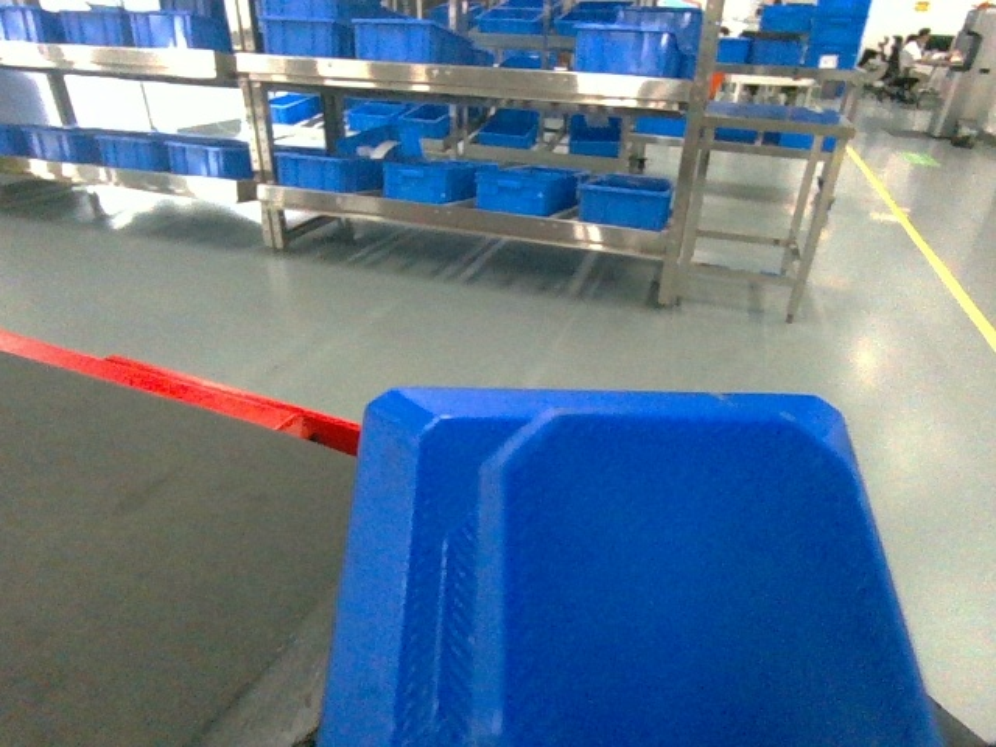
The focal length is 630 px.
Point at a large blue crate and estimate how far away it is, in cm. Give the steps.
Position in the image: (624, 50)
Edge pixels: (577, 46), (679, 53)
Span in the image = √((679 - 577)² + (53 - 46)²) = 102 px
Physical span ≈ 37.0 cm
Distance = focal length · physical span / span in the image = 630 · 37.0 / 102 = 228.5 cm
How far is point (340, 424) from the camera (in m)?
0.51
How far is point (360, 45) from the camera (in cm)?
249.8
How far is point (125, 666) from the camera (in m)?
0.31
